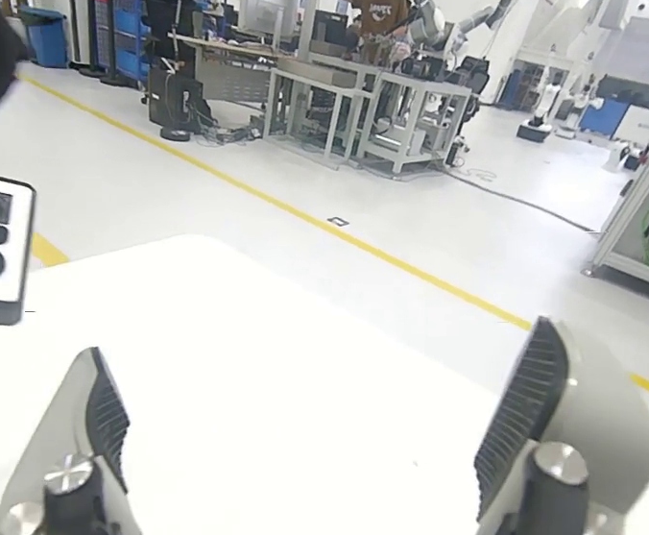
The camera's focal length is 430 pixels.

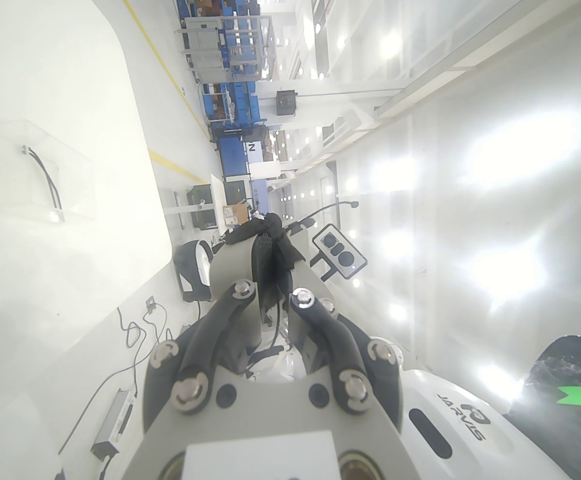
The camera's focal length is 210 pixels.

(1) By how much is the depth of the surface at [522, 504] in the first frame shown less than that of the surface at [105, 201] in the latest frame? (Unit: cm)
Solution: 31cm
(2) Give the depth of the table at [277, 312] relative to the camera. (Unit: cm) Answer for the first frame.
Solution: 59cm
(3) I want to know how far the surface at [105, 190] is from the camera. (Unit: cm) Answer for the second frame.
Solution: 38cm
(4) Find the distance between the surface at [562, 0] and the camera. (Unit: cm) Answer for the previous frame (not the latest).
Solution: 603cm
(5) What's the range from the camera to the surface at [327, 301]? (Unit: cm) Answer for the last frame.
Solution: 9cm
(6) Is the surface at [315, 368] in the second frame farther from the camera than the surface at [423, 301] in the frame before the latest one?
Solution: No
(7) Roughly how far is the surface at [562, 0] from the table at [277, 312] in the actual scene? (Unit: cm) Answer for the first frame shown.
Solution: 707cm
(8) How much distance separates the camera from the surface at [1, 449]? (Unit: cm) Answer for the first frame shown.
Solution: 32cm
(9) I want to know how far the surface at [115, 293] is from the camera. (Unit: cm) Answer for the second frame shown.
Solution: 36cm
